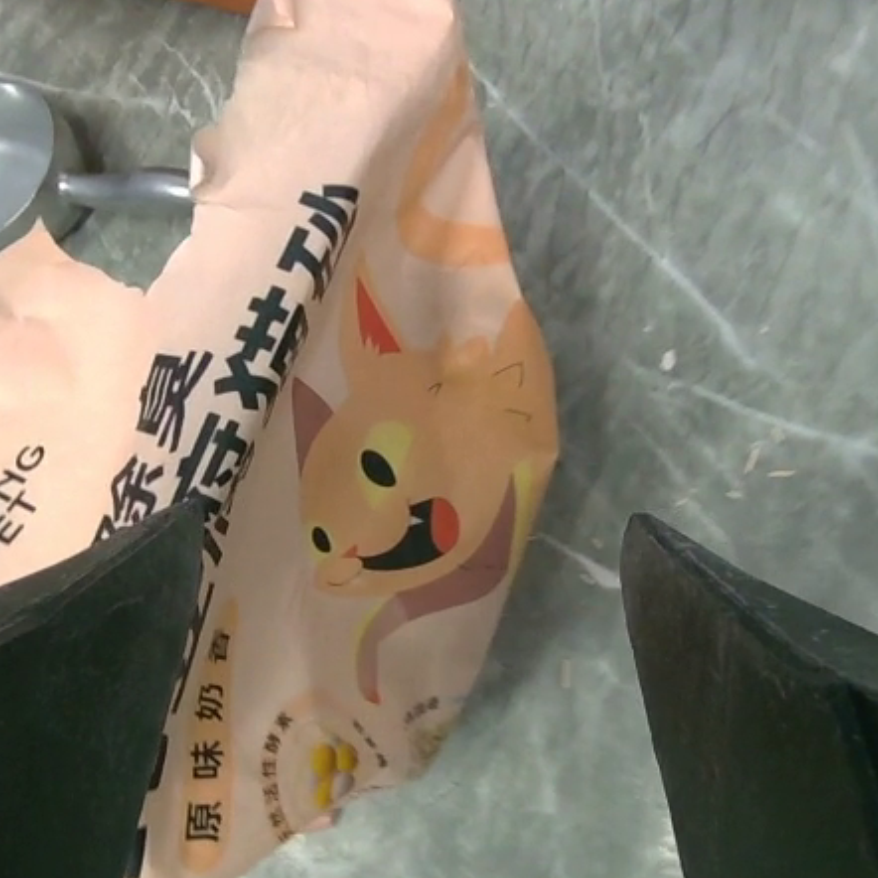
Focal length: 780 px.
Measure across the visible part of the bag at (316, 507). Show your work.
Physical size: about 17.0 cm
Edge pixels: (88, 266), (475, 674)
Size in the image = sqrt((475 - 88)^2 + (674 - 266)^2) = 562 px
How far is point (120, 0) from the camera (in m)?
0.399
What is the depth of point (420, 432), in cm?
22.6
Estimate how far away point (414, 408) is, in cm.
22.7
